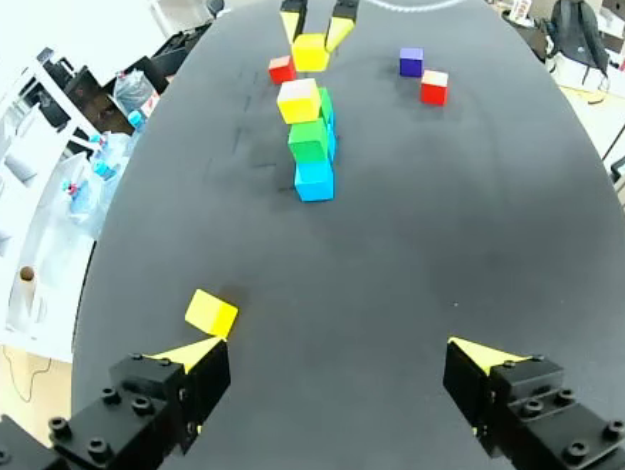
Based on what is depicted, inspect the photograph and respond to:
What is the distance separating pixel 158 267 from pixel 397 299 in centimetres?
25.7

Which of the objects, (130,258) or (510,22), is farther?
(510,22)

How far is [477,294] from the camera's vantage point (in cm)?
21.8

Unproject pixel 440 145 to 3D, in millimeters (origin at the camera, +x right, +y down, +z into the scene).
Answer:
(136, -96, 290)

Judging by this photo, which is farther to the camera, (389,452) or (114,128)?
(114,128)

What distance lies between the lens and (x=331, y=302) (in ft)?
0.813

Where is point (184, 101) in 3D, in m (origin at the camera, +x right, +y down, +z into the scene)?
(-0.227, -0.230, 0.453)

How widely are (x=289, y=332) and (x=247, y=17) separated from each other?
72.4 cm

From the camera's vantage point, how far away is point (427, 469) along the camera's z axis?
16.6 centimetres

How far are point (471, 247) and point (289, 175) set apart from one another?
198 millimetres

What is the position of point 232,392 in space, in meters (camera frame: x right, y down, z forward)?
(-0.072, 0.137, 0.231)

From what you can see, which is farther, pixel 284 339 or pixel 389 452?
pixel 284 339

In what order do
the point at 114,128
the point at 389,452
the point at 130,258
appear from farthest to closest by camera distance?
the point at 114,128
the point at 130,258
the point at 389,452

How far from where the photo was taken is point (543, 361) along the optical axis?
0.064 meters

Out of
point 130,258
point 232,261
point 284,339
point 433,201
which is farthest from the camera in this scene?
point 130,258

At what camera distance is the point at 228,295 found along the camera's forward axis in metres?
0.273

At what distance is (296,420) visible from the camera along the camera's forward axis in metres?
0.209

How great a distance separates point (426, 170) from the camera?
0.923 ft

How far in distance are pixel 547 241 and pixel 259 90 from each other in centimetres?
41.9

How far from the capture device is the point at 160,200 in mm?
356

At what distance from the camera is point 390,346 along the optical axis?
21.9 centimetres

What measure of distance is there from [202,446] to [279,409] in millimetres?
90

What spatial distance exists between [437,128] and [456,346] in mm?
276
